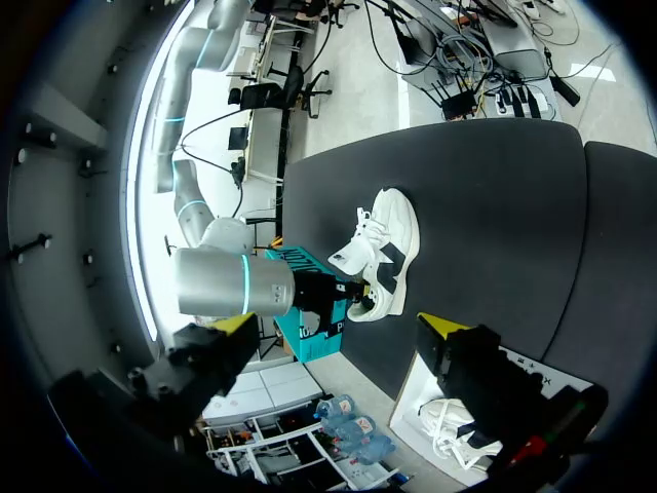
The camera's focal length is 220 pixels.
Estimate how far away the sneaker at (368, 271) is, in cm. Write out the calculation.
Actual span ≈ 28.4 cm
Endpoints: (356, 320), (391, 188)
Apparent span = √((391 - 356)² + (320 - 188)²) = 137 px
Distance = focal length · actual span / apparent span = 220 · 28.4 / 137 = 45.6 cm
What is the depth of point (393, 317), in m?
0.491
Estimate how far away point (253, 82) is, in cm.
246.5
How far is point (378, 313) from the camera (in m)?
0.432
